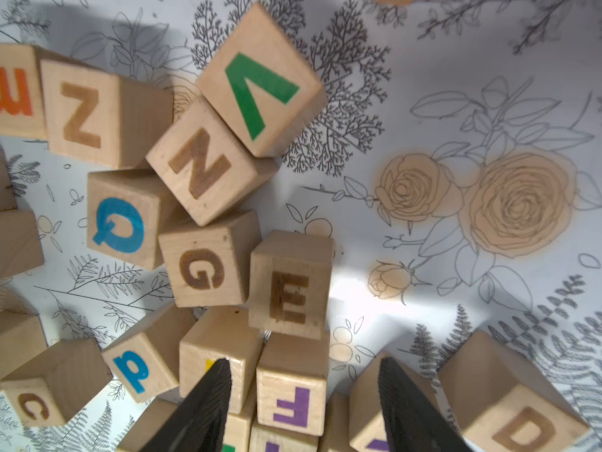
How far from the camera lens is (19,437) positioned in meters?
0.193

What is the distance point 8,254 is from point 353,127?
0.593 ft

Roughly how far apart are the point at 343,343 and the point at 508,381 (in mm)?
65

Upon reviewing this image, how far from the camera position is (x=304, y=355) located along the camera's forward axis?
0.364 ft

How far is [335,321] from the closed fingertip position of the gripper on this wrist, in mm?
35

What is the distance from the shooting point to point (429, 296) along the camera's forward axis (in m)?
0.114

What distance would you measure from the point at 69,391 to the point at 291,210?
6.06 inches

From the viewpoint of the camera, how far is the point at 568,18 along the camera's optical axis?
3.29 inches

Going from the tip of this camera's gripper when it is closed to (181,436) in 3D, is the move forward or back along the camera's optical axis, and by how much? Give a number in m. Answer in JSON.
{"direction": "back", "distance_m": 0.033}

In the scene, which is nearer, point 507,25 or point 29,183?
point 507,25

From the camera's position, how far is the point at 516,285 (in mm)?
107

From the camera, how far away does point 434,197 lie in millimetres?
104

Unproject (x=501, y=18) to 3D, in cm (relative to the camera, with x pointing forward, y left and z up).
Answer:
(8.7, -6.9, 6.6)

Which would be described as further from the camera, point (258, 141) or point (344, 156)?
point (344, 156)

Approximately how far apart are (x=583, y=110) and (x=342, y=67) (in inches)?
3.40

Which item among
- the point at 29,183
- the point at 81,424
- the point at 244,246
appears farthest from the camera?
the point at 81,424

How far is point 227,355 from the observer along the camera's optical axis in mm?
103

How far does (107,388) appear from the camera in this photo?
16.4cm

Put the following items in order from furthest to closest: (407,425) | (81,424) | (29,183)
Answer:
(81,424) > (29,183) > (407,425)

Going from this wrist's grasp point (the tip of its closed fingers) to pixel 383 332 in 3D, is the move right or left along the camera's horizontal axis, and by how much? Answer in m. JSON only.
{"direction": "right", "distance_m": 0.039}

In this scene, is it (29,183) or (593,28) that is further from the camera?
(29,183)

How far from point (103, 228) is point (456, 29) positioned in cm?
14.8

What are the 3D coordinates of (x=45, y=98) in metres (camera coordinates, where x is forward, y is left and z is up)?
(0.089, 0.089, 0.041)

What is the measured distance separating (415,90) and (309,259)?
7.2cm

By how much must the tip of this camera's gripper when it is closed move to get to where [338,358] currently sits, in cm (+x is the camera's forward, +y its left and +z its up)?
(3.5, -1.8, -1.2)

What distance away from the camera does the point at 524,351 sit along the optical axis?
0.113 metres

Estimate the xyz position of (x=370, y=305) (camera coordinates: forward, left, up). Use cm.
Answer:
(12.0, -3.3, -3.5)
